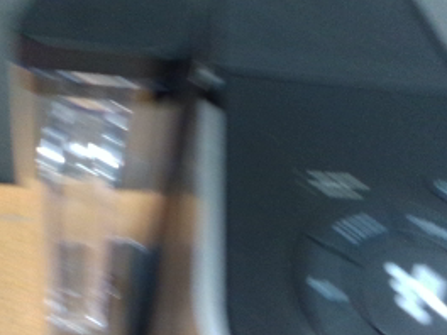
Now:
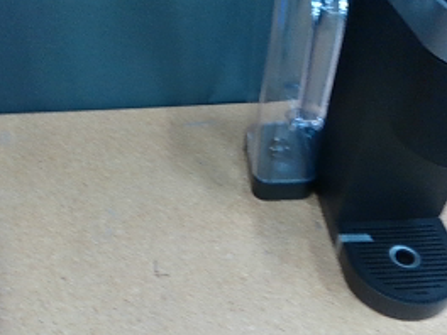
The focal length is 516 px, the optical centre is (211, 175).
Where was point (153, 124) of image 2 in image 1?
out of view
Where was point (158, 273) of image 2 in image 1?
out of view
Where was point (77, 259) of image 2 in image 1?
out of view
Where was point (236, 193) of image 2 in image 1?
out of view
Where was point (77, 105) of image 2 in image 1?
out of view
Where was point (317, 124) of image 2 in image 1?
[90, 332]
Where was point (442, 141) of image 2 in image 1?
out of view
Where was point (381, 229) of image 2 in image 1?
out of view
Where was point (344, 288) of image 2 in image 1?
out of view
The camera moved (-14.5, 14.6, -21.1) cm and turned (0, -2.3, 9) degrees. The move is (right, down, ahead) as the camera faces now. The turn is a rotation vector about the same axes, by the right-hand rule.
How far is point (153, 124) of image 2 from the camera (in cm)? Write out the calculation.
Match in image 1: out of view, so can't triangulate
Depth ≈ 73.9 cm
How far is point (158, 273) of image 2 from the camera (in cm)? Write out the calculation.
Match in image 1: out of view, so can't triangulate
Depth ≈ 54.7 cm
